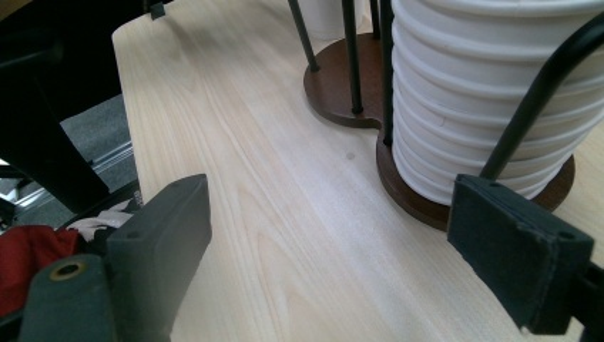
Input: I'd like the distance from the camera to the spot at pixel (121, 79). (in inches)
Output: 14.1 in from the camera.
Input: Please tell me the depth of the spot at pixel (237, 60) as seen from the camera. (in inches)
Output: It's roughly 12.7 in from the lens.
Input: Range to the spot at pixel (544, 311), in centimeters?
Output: That's 6.4 cm.
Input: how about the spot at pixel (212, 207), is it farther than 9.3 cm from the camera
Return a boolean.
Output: True
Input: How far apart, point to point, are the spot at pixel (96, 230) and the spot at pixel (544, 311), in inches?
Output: approx 14.9 in
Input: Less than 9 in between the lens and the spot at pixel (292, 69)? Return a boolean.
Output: False
